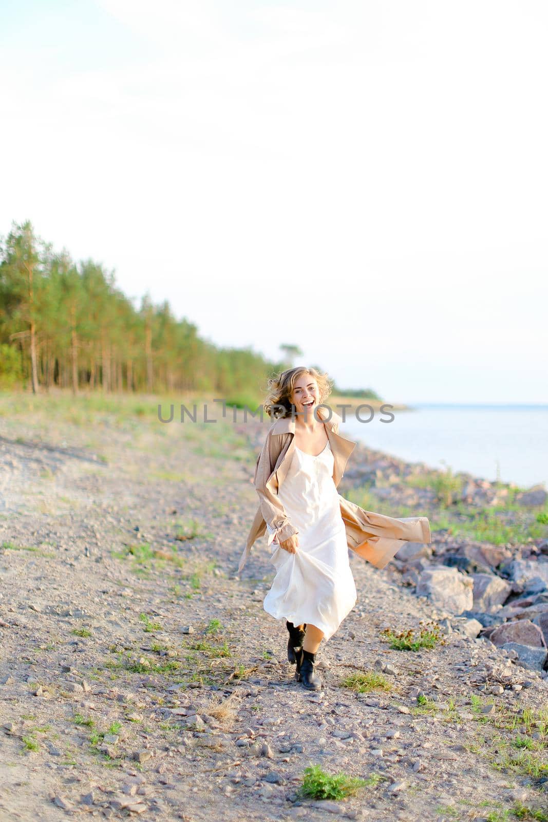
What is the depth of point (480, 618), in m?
6.625
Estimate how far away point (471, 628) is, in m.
6.094
